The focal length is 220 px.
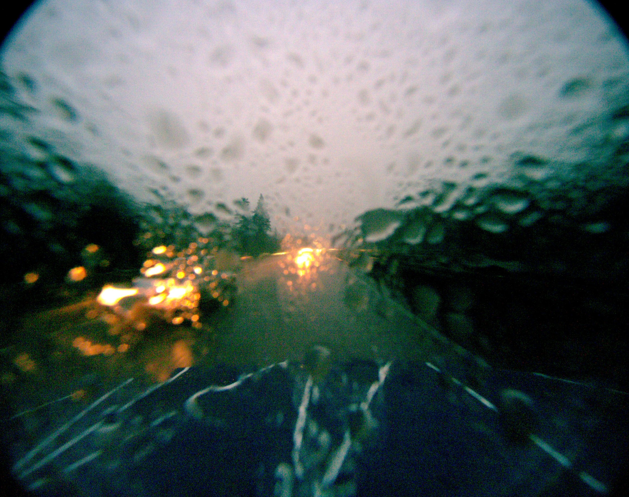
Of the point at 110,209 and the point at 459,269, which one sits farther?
the point at 110,209

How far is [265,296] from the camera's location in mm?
8024

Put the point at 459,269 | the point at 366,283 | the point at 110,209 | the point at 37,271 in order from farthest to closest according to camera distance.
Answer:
the point at 110,209 → the point at 37,271 → the point at 366,283 → the point at 459,269

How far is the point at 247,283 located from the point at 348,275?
6.05 metres

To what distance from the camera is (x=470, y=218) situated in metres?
45.2

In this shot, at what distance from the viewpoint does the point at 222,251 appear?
52156 mm

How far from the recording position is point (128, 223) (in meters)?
37.9

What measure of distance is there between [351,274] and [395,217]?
6069cm

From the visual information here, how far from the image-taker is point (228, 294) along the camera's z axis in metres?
7.05

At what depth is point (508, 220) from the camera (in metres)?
38.6

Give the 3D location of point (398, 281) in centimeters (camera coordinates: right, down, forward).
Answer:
(359, 131, 954)

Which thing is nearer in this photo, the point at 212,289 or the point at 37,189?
the point at 212,289

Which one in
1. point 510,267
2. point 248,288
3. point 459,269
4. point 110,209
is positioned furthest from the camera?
point 110,209

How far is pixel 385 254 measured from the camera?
43.1 ft

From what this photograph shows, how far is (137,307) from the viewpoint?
4.59m

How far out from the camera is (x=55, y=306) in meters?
7.67

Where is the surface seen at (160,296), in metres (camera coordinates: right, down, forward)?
(-3.37, 0.99, 4.81)

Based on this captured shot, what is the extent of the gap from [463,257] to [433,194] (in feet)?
189

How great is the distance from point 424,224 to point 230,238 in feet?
201

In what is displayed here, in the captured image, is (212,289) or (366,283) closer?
(212,289)

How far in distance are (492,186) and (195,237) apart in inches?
2407

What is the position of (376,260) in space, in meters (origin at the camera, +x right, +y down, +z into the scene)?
(3.94, 0.60, 14.30)

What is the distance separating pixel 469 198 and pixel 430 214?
35.6ft
